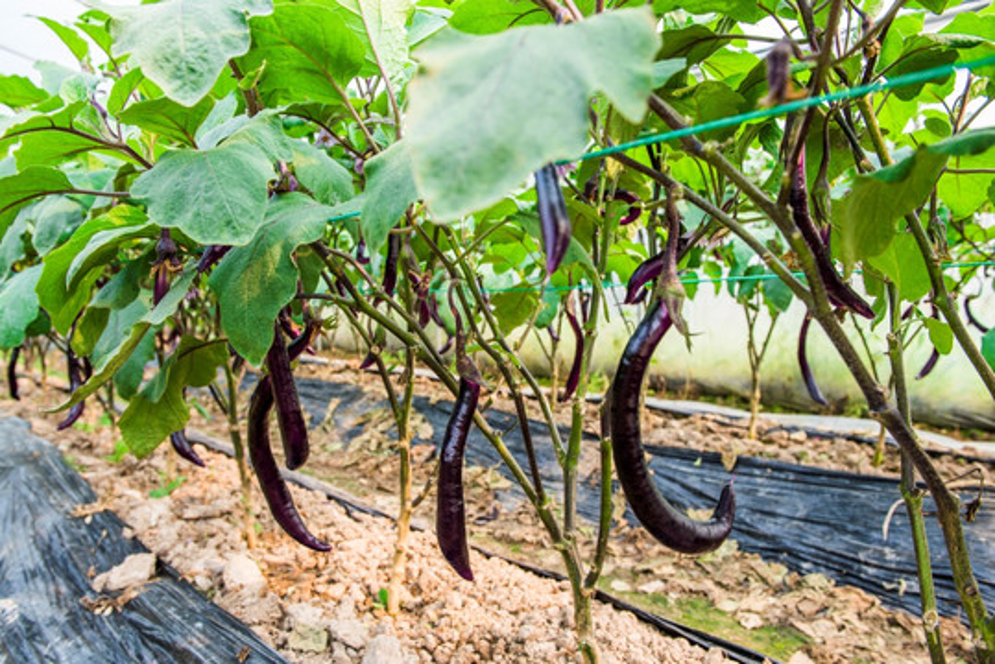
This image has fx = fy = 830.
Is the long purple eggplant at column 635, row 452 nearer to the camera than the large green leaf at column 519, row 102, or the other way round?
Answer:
The large green leaf
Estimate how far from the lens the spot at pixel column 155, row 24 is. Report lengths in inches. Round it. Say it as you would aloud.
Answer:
Thirty-one inches
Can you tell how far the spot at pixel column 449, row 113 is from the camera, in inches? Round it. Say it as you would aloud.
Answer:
Twenty-two inches
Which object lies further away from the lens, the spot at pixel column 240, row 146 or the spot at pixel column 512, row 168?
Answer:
The spot at pixel column 240, row 146
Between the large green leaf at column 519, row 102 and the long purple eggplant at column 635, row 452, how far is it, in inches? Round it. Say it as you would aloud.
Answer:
Fifteen inches
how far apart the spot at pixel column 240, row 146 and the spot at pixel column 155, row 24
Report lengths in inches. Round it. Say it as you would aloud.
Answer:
Six inches
